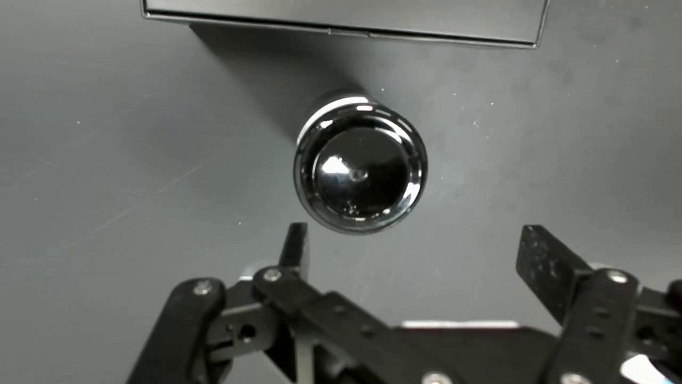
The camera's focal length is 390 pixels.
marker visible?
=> no
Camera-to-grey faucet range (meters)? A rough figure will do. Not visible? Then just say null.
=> null
Is it the case that the surface at (497, 304) is closer to the camera than the surface at (283, 100)?
=> no
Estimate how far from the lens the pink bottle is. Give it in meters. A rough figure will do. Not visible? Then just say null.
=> null
distance from the surface at (517, 135) to the bottle seen at (359, 173) (meters)? A rough figure will do. Not visible? Then just say null.
=> 0.18 m
What distance separates the surface at (468, 363) from the camera (meters)? A rough figure will do.
=> 0.08 m
